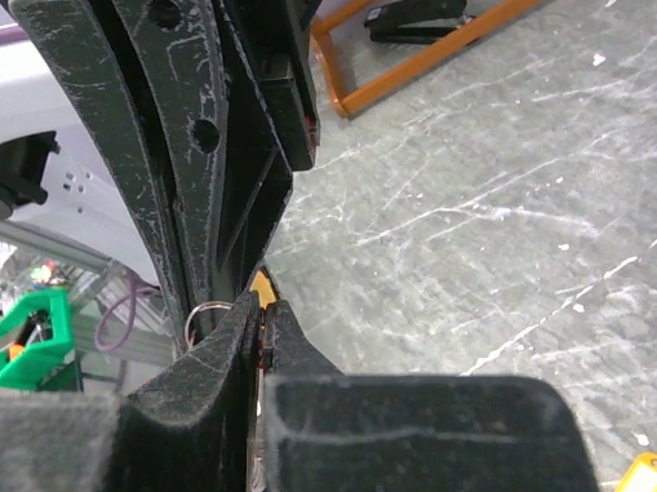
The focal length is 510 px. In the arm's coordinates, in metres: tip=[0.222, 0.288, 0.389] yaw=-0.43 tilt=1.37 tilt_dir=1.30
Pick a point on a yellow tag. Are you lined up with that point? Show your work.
Yellow tag: at (646, 479)
Where the gripper would land if lowered straight down: (555, 415)
Gap right in the picture ≈ 0.052 m
Gap up in the picture ≈ -0.049 m
Picture right, in the arm's axes = (cos(yaw), sin(yaw)) = (cos(-0.43), sin(-0.43)) = (0.909, -0.417)
Picture up, in the arm's axes = (-sin(yaw), cos(yaw)) = (0.417, 0.909)
Move = gap right × picture right + gap up × picture up = 0.052 × (0.909, -0.417) + (-0.049) × (0.417, 0.909) = (0.027, -0.066) m
New position = tip + move = (0.222, 0.288) + (0.027, -0.066) = (0.249, 0.222) m
Distance to move = √(0.027² + (-0.066)²) = 0.071 m
Lined up (within 0.02 m)? 0.071 ≥ 0.02, so no
